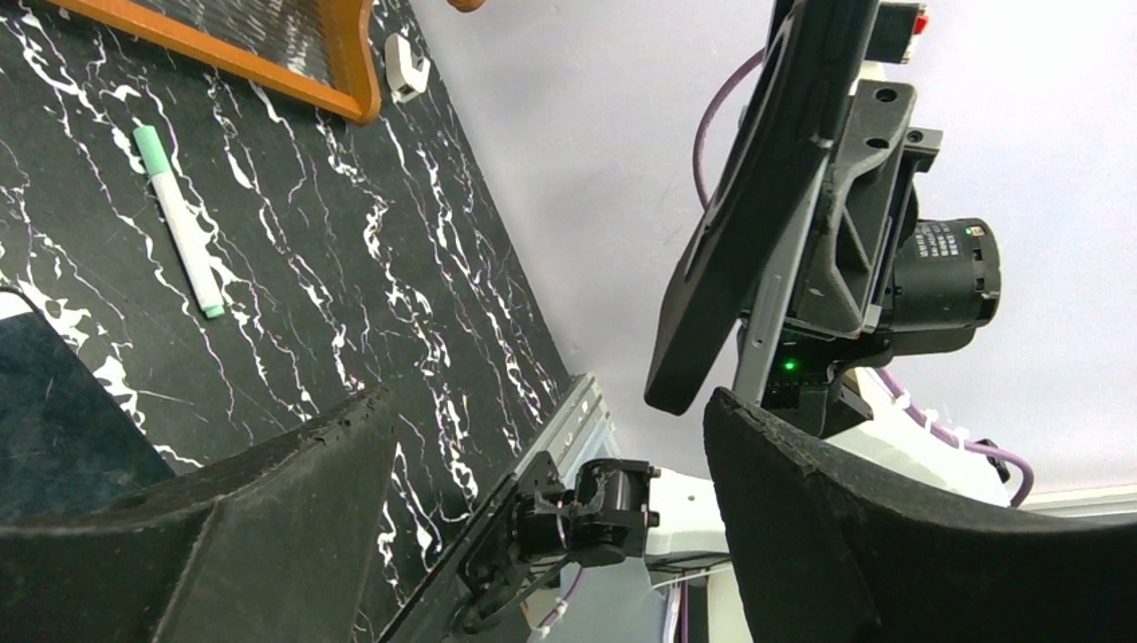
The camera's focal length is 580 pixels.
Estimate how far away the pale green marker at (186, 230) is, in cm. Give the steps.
Actual size ≈ 12.3 cm
Opposite edges: (146, 126), (219, 316)
Size in pixels = √((219 − 146)² + (316 − 126)²) = 204 px
Distance = focal length × actual size / size in pixels = 580 × 12.3 / 204 = 35.0 cm
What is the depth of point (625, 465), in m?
0.53
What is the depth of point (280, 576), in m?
0.09
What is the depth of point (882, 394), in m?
0.38
